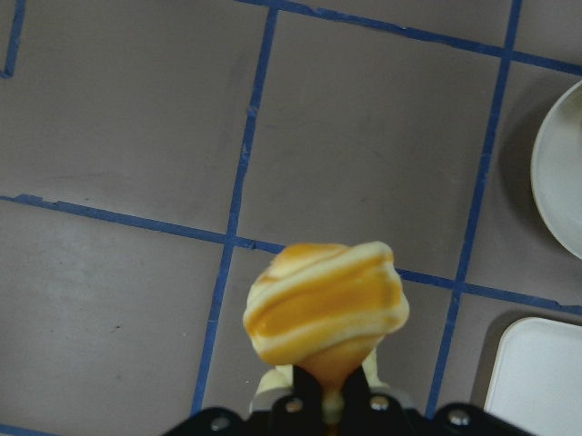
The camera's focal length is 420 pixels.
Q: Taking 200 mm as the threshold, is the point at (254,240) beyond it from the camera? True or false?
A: True
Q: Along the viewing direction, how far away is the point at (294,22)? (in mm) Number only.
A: 417
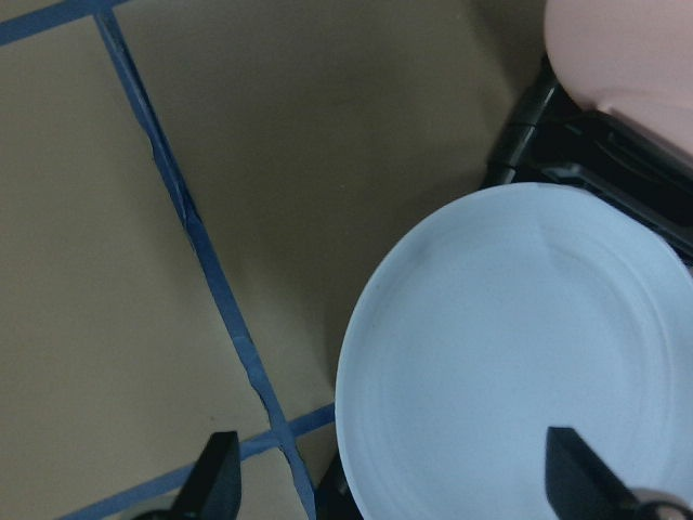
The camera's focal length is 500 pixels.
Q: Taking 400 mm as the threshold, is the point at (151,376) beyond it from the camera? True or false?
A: False
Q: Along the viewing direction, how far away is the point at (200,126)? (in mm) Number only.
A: 254
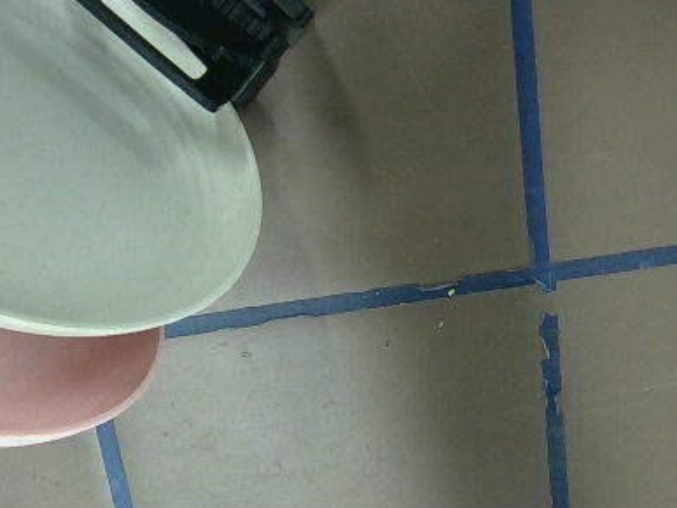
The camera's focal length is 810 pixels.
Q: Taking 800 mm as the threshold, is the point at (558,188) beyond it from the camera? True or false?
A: False
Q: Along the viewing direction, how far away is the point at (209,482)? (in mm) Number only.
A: 436
